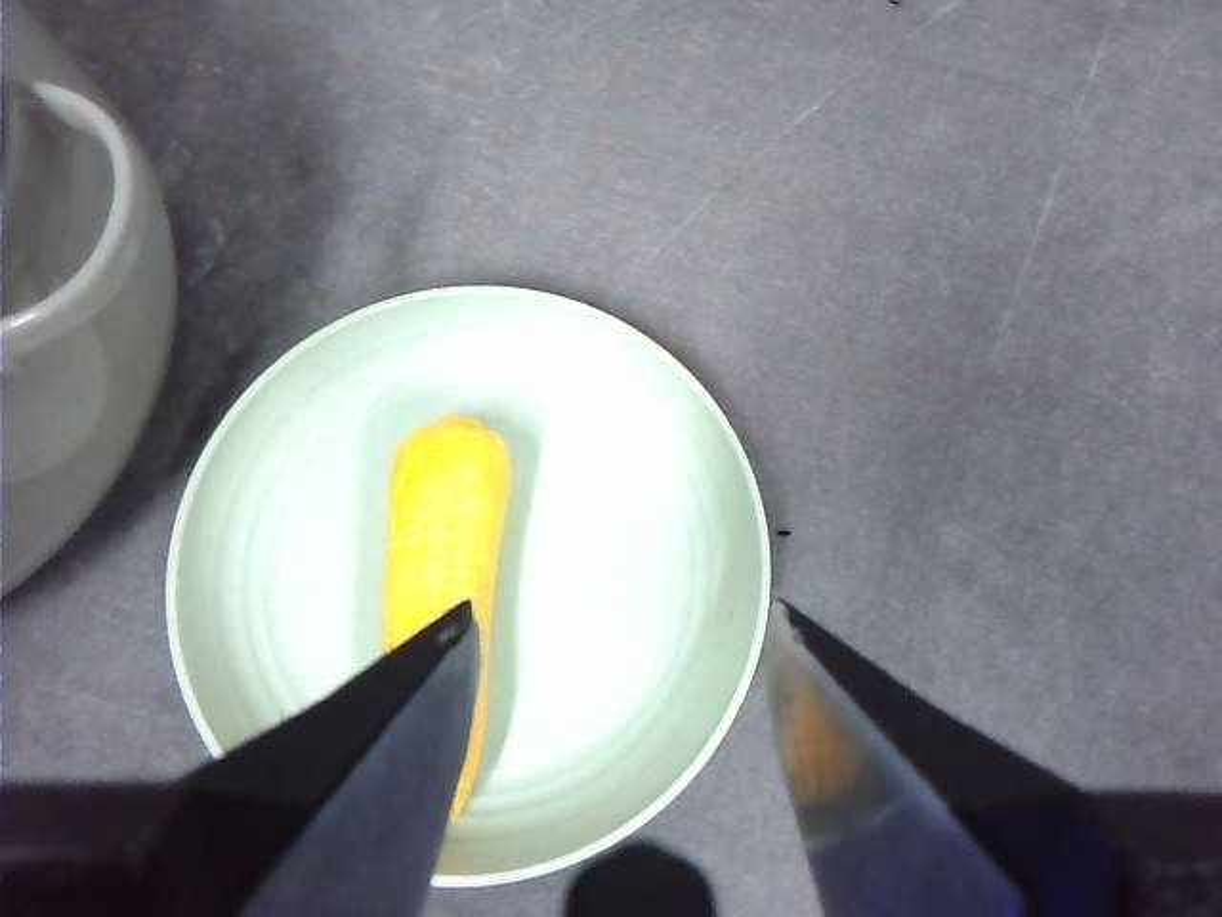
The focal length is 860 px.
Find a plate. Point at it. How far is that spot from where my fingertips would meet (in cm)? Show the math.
Where the fingertips would meet: at (625, 622), depth ≈ 13.4 cm
Plate: at (652, 476), depth ≈ 32.5 cm
Ahead = object depth − fingertip depth = 32.5 − 13.4 = 19.1 cm
Right of the fingertips ≈ 1.0 cm
Down from the fingertips ≈ -1.8 cm
Distance = √(ahead² + right² + down²) = √(19.1² + 1.0² + (-1.8)²) = 19.2 cm
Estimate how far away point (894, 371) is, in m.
0.347
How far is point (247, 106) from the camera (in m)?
0.362
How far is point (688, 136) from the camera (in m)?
0.370
